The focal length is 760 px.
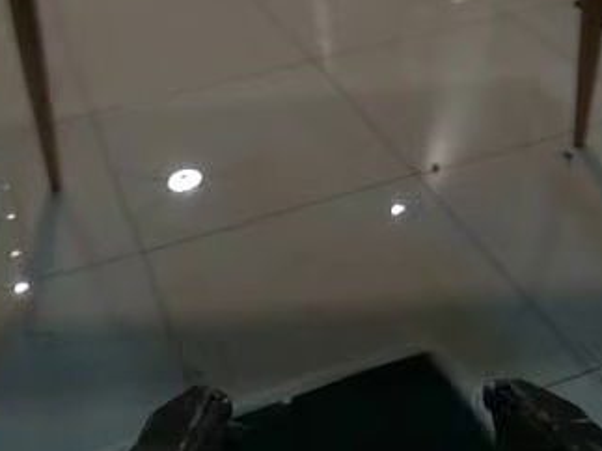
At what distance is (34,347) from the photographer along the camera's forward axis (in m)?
1.131

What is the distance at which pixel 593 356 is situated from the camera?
42.13 inches

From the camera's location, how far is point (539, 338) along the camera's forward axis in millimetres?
1102

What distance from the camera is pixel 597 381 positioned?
1.037 metres

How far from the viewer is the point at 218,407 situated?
0.339 ft

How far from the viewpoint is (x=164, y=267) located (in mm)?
1257
